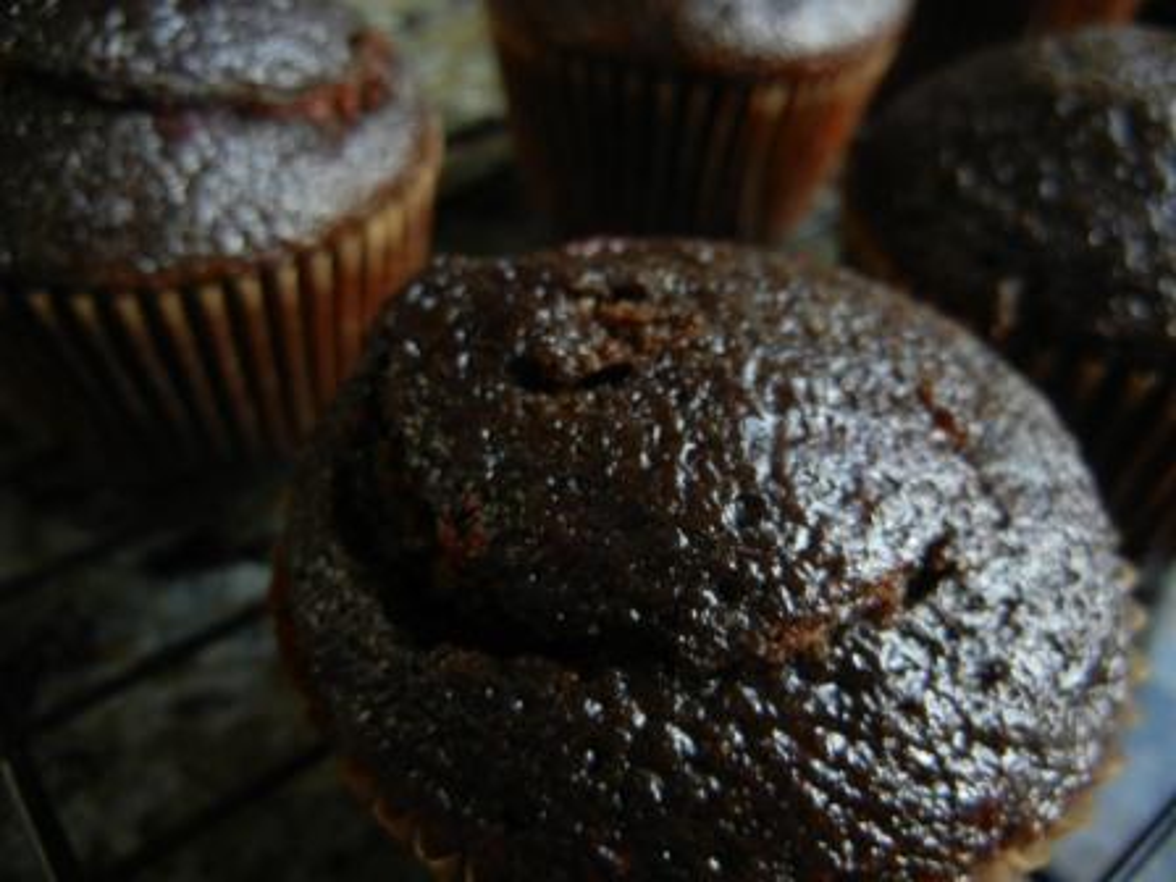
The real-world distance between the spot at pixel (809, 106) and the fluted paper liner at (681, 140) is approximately 24 mm.
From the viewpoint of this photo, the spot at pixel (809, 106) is 341 mm away.
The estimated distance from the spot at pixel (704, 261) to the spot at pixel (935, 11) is 155 mm.
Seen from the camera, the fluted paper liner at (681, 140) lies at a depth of 343 mm.
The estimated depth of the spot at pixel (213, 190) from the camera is 283 mm.
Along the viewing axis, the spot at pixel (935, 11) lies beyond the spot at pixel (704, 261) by 130 mm.
